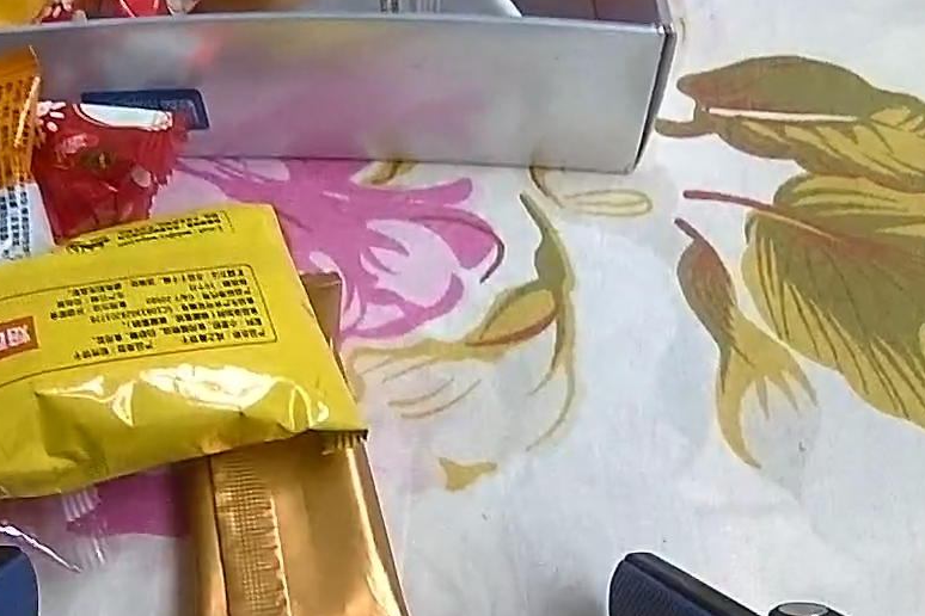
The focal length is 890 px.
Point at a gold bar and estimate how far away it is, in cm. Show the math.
Position in the image: (294, 601)
Edges: (197, 607), (399, 579)
Size in pixels = sqrt((399 - 197)**2 + (607 - 579)**2) = 204 px
Real size ~ 3.6 cm
Distance from the camera = focal length * real size / size in pixels = 890 * 3.6 / 204 = 15.7 cm
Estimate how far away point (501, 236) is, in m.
0.206
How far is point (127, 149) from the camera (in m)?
0.179
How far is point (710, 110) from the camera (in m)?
0.226
